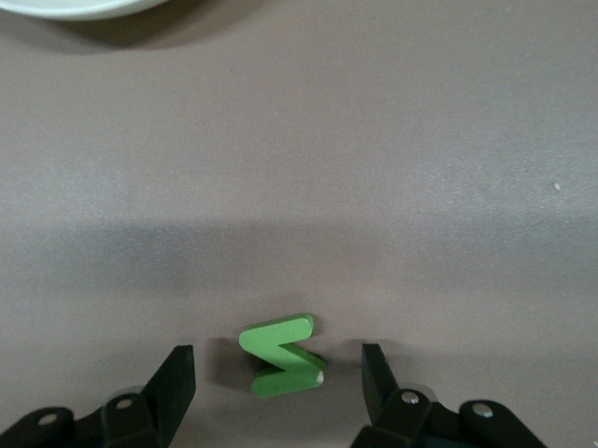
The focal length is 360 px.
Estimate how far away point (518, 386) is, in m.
0.15
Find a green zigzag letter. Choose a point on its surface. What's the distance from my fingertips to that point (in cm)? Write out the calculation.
Where the fingertips would meet: at (277, 357), depth ≈ 16.4 cm
Green zigzag letter: at (297, 371), depth ≈ 15.1 cm
Ahead = object depth − fingertip depth = 15.1 − 16.4 = -1.3 cm
Right of the fingertips ≈ 0.9 cm
Down from the fingertips ≈ 0.1 cm
Distance = √(ahead² + right² + down²) = √((-1.3)² + 0.9² + 0.1²) = 1.6 cm
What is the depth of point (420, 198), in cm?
15.3
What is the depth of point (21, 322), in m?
0.17
